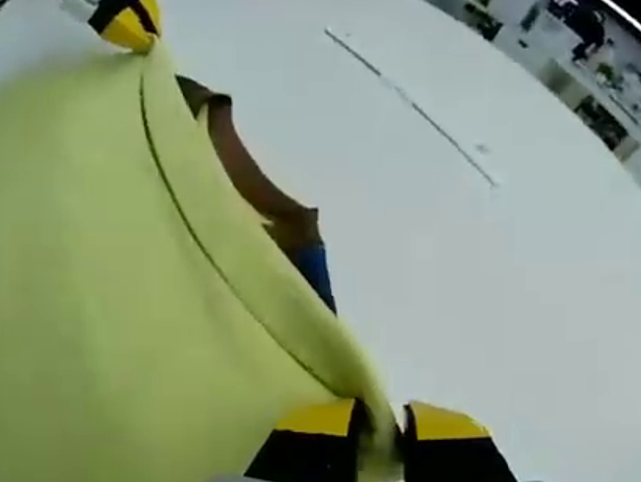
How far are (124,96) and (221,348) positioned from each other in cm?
19.3

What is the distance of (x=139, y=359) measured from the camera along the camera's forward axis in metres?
0.115

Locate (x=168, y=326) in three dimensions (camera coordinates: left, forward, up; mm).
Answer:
(65, 126, -35)

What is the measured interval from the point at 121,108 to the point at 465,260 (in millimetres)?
255

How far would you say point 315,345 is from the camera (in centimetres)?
13.0

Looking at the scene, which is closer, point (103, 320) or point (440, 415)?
point (440, 415)

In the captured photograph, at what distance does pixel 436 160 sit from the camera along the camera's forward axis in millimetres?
254

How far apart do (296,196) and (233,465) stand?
14.2 cm

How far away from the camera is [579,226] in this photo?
272mm

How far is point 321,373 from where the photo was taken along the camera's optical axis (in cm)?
12.6

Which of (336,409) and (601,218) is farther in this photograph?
(601,218)

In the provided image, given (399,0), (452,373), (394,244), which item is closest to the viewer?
(452,373)

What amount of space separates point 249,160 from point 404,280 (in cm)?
11.4

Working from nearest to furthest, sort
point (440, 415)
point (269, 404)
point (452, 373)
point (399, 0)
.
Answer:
point (440, 415)
point (269, 404)
point (452, 373)
point (399, 0)

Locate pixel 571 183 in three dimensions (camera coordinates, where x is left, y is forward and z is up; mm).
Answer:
(-312, 327, 76)

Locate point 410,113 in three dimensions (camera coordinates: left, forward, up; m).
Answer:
(-0.082, 0.289, 0.121)

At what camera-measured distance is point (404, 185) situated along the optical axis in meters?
0.222

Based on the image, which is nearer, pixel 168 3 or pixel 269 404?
pixel 269 404

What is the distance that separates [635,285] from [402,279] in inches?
12.61

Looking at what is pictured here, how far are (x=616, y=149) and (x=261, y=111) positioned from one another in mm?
4825

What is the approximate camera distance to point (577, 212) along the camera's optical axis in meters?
0.288

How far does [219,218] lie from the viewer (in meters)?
0.158

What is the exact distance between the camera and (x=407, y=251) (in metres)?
0.188
